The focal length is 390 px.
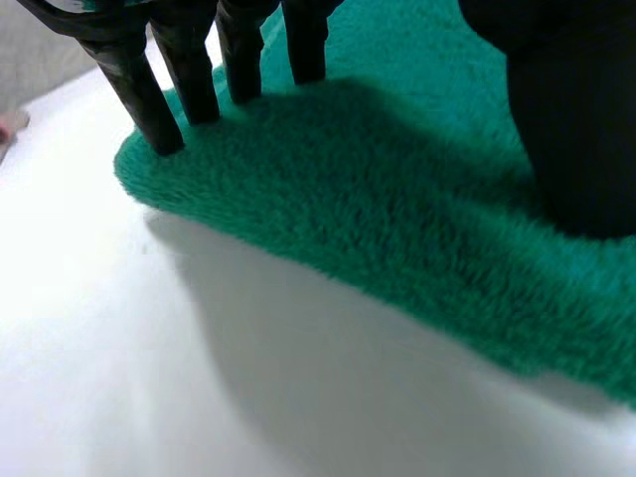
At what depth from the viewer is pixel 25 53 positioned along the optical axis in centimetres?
51.7

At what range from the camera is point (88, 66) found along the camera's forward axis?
559 millimetres

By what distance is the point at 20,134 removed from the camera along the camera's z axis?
391 mm

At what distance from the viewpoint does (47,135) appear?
0.364 metres

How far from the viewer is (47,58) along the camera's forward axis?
53.0cm

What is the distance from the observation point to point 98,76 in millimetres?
514

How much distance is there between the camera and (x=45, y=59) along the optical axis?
530 mm

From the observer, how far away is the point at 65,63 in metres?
0.542
